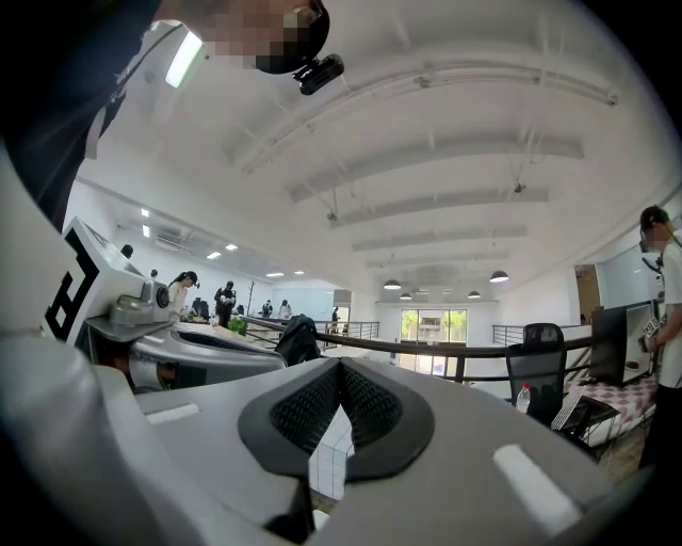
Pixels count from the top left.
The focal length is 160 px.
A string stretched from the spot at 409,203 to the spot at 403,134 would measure five feet.
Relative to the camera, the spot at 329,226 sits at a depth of thirteen feet.
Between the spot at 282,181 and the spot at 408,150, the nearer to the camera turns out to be the spot at 408,150.
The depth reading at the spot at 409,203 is ten feet.
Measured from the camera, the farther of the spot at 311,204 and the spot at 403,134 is the spot at 311,204.
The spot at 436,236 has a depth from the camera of twelve feet.
